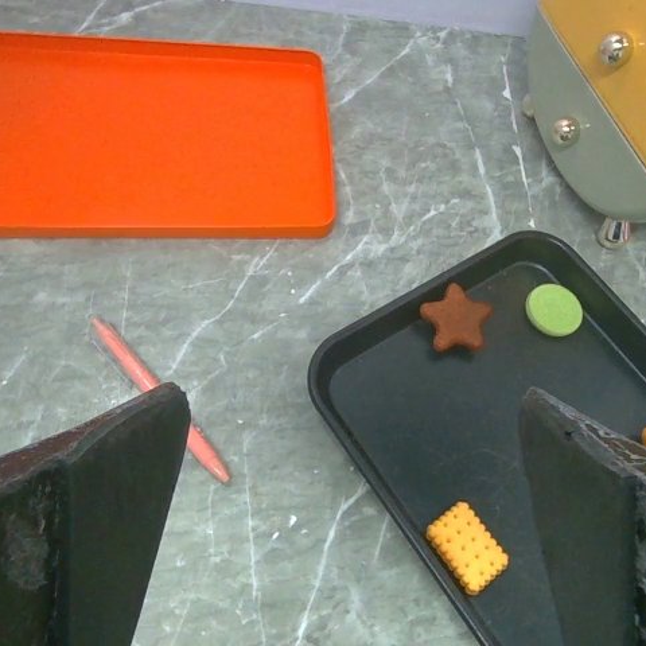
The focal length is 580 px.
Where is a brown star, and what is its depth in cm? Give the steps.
Pixel: (456, 315)
Edge pixels: (426, 319), (490, 314)
Span in pixels = √((490 − 426)² + (319 − 314)²) = 64 px
True span ≈ 4.7 cm
Distance = focal length × true span / span in pixels = 580 × 4.7 / 64 = 42.6 cm
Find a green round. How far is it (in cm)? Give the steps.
Pixel: (552, 302)
Edge pixels: (533, 290), (574, 330)
Span in pixels = √((574 − 533)² + (330 − 290)²) = 57 px
True span ≈ 4.4 cm
Distance = focal length × true span / span in pixels = 580 × 4.4 / 57 = 44.8 cm
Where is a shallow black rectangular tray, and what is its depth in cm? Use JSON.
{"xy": [416, 407], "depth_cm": 40.2}
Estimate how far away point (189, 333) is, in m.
0.40
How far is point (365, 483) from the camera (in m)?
0.37
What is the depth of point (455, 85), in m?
0.56
